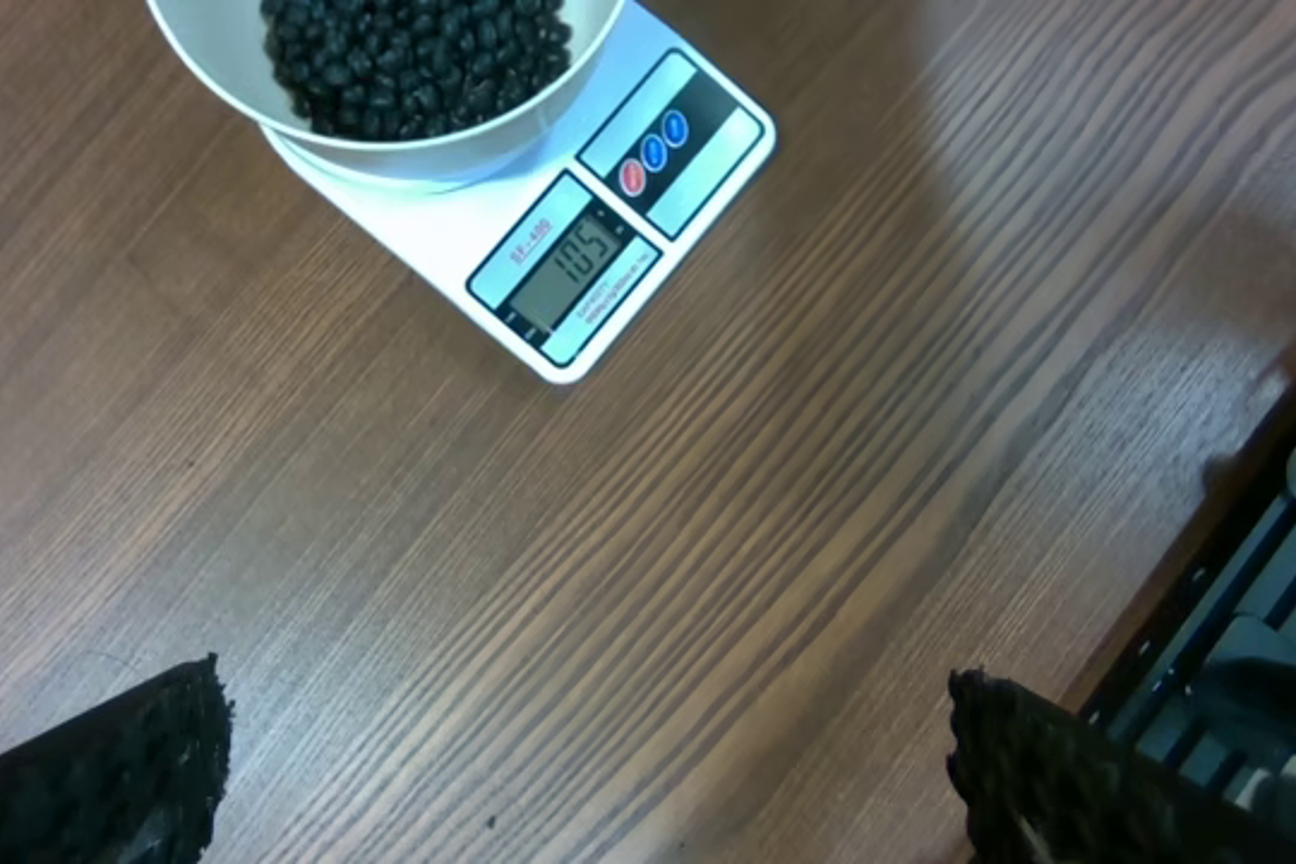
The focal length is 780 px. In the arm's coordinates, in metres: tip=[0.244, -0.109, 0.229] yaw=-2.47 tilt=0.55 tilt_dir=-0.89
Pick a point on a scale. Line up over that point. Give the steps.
Scale: at (548, 243)
Going straight down, the gripper lands at: (610, 567)
Error right in the image ≈ -0.027 m
Error up in the image ≈ 0.135 m
Image right, in the arm's axes = (cos(yaw), sin(yaw)) = (cos(-2.47), sin(-2.47)) = (-0.783, -0.622)
Image up, in the arm's axes = (-sin(yaw), cos(yaw)) = (0.622, -0.783)
Move = error right × image right + error up × image up = -0.027 × (-0.783, -0.622) + 0.135 × (0.622, -0.783) = (0.105, -0.089) m
New position = tip + move = (0.244, -0.109) + (0.105, -0.089) = (0.349, -0.198) m
Length of the move = √(0.105² + (-0.089)²) = 0.138 m
Lined up before the move (within 0.02 m)? 0.138 ≥ 0.02, so no
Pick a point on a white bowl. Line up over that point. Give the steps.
White bowl: at (500, 140)
Going straight down, the gripper lands at: (610, 567)
Error right in the image ≈ -0.039 m
Error up in the image ≈ 0.151 m
Image right, in the arm's axes = (cos(yaw), sin(yaw)) = (cos(-2.47), sin(-2.47)) = (-0.783, -0.622)
Image up, in the arm's axes = (-sin(yaw), cos(yaw)) = (0.622, -0.783)
Move = error right × image right + error up × image up = -0.039 × (-0.783, -0.622) + 0.151 × (0.622, -0.783) = (0.124, -0.094) m
New position = tip + move = (0.244, -0.109) + (0.124, -0.094) = (0.368, -0.203) m
Length of the move = √(0.124² + (-0.094)²) = 0.156 m
Lined up before the move (within 0.02 m)? 0.156 ≥ 0.02, so no
